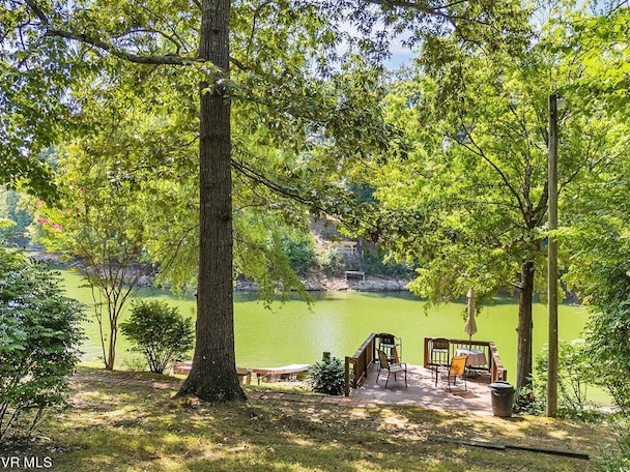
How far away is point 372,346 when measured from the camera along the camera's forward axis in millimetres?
10065

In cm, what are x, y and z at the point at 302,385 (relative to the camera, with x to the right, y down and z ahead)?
(-26, 298, 944)

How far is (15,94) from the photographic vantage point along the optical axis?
3.84 metres

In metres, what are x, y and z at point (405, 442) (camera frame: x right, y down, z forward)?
(0.93, 2.11, 4.83)

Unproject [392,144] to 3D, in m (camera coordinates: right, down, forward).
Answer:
(0.88, -1.04, 5.37)

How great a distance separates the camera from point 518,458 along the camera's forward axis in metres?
4.47

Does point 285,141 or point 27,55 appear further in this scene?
point 285,141

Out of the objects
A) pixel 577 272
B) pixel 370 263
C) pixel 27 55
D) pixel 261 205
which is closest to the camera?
pixel 27 55

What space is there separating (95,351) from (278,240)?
6686mm

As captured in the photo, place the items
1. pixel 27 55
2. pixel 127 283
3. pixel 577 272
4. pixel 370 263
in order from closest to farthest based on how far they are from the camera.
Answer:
pixel 27 55 → pixel 577 272 → pixel 127 283 → pixel 370 263

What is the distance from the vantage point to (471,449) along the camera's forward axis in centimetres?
468

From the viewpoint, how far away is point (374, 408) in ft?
21.3

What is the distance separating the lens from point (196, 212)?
892 centimetres

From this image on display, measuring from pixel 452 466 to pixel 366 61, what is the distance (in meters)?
5.26

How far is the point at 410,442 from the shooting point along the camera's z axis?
4.86 meters

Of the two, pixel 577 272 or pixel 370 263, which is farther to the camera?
pixel 370 263

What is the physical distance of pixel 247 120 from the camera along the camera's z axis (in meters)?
7.57

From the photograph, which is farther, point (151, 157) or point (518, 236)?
point (518, 236)

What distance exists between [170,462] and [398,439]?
2.47 metres

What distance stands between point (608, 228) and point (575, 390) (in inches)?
138

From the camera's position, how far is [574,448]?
489 centimetres

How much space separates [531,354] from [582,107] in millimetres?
5724

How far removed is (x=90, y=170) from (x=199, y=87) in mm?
4114
